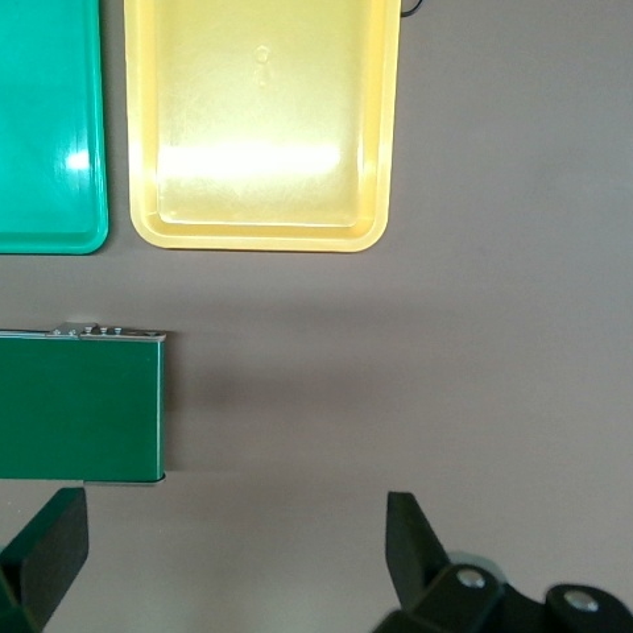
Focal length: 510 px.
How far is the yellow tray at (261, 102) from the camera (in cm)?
51.0
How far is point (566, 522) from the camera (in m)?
0.626
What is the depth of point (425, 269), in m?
0.563
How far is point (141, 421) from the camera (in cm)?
51.9
